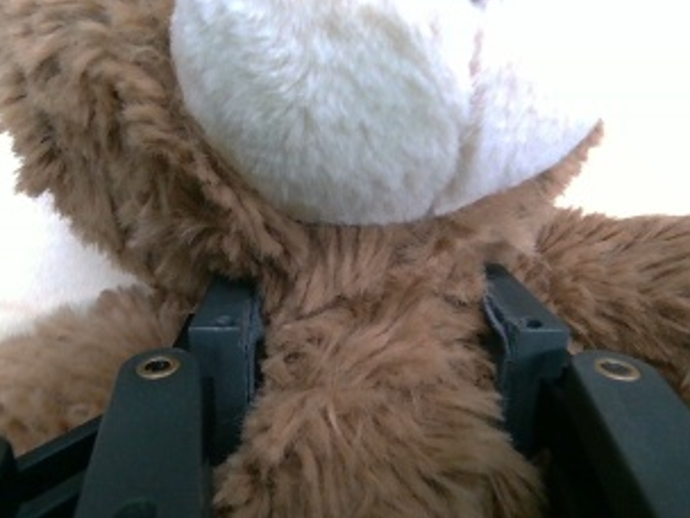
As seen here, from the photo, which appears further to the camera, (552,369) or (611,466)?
(552,369)

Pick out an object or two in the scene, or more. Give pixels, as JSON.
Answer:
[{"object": "bear", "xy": [377, 444]}]

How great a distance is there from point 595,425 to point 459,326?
27 millimetres

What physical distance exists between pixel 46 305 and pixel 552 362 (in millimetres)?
139

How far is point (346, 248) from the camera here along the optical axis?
8.8 cm

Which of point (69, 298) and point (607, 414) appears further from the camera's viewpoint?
point (69, 298)

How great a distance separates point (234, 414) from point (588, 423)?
51 millimetres

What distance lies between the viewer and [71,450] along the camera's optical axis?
0.06 m

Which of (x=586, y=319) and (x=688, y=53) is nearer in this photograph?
(x=586, y=319)

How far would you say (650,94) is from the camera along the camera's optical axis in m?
0.23

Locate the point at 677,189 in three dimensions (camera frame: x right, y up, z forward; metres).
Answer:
(0.140, 0.029, 0.216)

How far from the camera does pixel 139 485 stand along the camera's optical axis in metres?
0.05

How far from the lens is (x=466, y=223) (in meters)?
0.09

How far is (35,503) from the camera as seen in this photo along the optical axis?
0.06m

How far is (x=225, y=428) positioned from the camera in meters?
0.08

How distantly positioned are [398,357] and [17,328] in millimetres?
122

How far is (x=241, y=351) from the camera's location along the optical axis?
7.7 centimetres

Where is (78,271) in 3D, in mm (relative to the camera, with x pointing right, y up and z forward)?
(-84, -4, 150)
